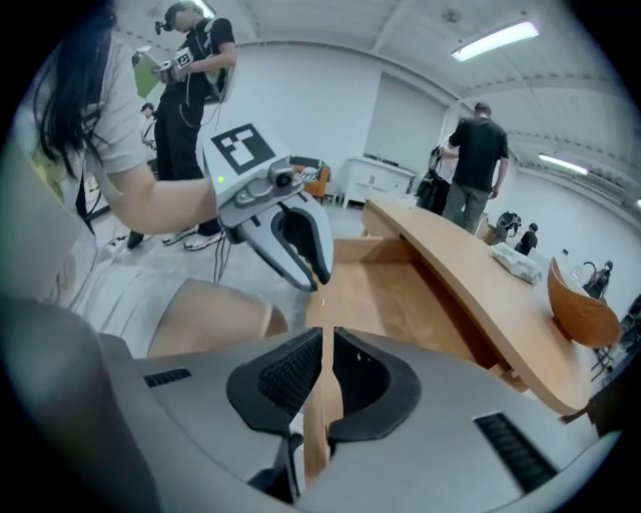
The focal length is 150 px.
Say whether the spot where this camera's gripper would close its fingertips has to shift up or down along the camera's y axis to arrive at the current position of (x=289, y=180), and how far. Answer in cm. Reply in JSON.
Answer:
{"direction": "up", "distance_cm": 13.4}

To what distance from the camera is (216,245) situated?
90.2cm

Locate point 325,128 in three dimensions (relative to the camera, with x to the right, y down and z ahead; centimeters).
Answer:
(-4.3, -204.4, 203.5)

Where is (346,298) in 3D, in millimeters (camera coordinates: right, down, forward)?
(35, 82, 279)

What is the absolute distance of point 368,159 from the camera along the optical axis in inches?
75.53

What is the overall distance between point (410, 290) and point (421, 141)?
3.365 metres

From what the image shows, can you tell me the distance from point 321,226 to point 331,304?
6.07 inches

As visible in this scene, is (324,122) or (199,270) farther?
(324,122)

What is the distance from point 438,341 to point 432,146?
3620mm

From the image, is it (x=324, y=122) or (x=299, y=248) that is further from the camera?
(x=324, y=122)

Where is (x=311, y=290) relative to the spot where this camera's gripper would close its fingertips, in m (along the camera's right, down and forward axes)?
(-0.008, -0.018, 0.040)

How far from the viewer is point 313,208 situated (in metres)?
0.181

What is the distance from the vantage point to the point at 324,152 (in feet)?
7.369

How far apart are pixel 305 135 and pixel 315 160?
454 mm

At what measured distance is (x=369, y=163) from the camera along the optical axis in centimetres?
195.5

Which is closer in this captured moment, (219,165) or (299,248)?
(219,165)

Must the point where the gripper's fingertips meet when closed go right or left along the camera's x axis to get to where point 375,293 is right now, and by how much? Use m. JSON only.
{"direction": "right", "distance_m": 0.101}

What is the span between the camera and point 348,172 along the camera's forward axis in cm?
216.4

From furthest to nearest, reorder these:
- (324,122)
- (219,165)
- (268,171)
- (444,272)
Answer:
(324,122) → (444,272) → (268,171) → (219,165)

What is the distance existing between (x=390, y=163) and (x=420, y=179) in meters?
0.778

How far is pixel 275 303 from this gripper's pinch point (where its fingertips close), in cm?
59.2

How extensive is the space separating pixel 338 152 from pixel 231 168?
271.2 centimetres

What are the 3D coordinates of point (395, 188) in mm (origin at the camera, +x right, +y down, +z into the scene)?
(1064, -1044, 2167)

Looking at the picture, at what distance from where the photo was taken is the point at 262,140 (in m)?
0.128

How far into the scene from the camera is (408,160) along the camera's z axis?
8.003 feet

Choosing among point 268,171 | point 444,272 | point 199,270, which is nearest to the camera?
point 268,171

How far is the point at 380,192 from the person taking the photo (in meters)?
0.579
